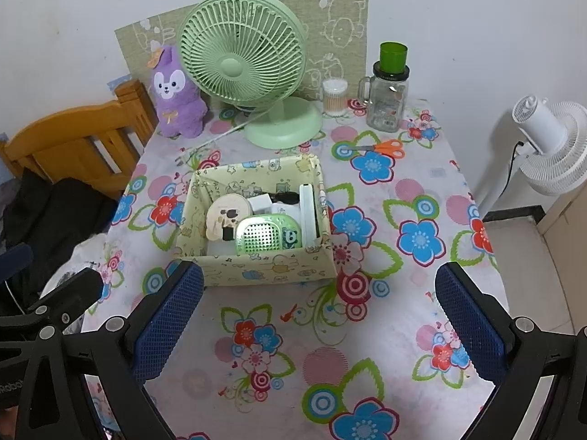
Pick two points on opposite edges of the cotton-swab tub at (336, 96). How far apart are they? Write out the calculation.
True size ≈ 8.6 cm
Edge pixels: (335, 77), (335, 115)
Apparent size = 115 - 77 = 38 px
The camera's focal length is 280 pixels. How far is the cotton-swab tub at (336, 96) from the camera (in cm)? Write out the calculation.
Distance = focal length · true size / apparent size = 280 · 8.6 / 38 = 63.4 cm
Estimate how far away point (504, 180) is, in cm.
74.7
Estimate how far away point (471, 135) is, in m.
0.774
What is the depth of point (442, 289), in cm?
9.8
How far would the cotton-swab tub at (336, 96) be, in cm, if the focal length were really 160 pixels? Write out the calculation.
Distance = focal length · true size / apparent size = 160 · 8.6 / 38 = 36.2 cm
